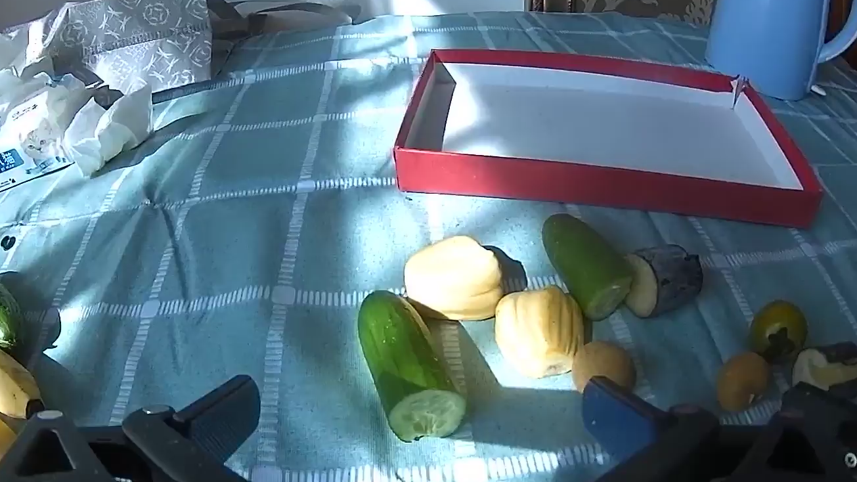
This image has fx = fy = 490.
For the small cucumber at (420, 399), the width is 3.0 centimeters.
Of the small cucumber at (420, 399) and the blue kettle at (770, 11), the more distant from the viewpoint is the blue kettle.
